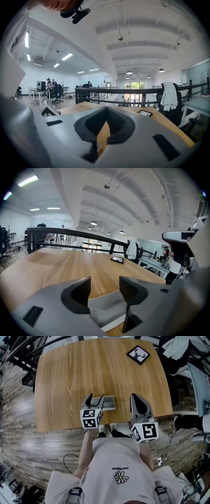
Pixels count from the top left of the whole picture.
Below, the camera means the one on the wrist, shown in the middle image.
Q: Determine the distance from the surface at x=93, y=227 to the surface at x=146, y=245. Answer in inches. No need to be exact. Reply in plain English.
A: The distance separating the surface at x=93, y=227 and the surface at x=146, y=245 is roughly 254 in.
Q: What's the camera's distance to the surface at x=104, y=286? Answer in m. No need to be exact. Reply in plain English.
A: Seen from the camera, the surface at x=104, y=286 lies at a depth of 0.19 m.
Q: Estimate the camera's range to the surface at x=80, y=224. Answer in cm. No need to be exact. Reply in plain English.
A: The z-distance from the camera to the surface at x=80, y=224 is 523 cm.
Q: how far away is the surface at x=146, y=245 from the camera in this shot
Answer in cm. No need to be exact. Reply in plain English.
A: From the lens, the surface at x=146, y=245 is about 445 cm away.
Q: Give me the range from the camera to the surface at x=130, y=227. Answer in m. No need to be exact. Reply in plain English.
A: Along the camera's viewing axis, the surface at x=130, y=227 is 4.67 m out.
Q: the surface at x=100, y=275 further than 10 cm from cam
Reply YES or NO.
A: YES
